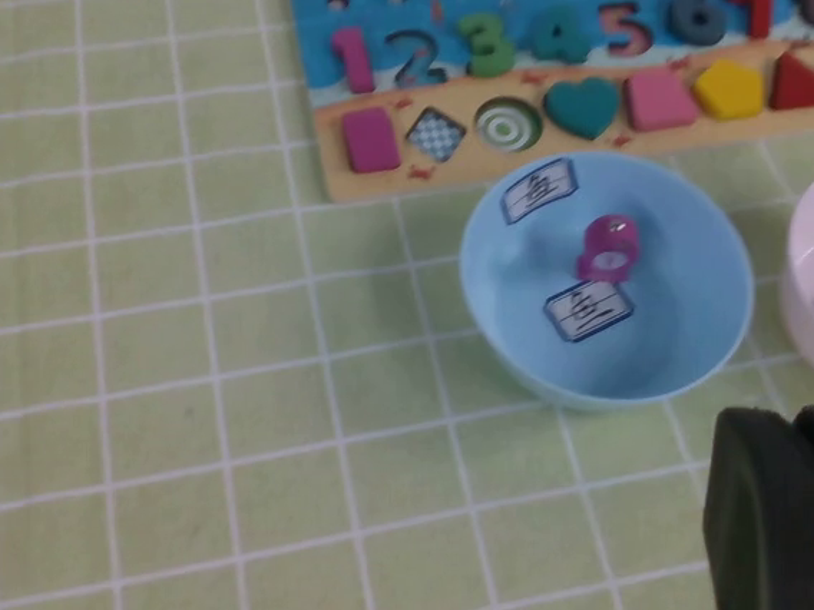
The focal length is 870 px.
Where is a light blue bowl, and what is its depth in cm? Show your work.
Pixel: (675, 350)
Endpoints: (589, 153), (624, 403)
Size in the image = √((624 − 589)² + (403 − 153)²) = 252 px
True size ≈ 11.0 cm
Distance from the camera = focal length × true size / size in the image = 870 × 11.0 / 252 = 38.0 cm
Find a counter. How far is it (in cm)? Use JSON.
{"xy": [174, 365], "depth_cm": 38.0}
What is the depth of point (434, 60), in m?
0.458
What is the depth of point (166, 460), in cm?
36.2
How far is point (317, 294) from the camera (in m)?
0.398
